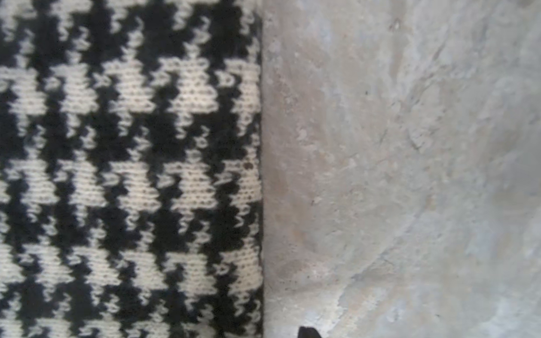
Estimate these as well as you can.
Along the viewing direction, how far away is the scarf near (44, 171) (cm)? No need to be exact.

10 cm

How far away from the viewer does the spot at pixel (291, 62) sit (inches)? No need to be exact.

5 in

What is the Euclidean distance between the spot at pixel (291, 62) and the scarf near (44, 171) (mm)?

100 mm

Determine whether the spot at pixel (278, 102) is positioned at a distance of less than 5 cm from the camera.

Nope

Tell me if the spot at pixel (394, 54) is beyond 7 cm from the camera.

Yep

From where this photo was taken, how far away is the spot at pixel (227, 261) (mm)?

103 mm

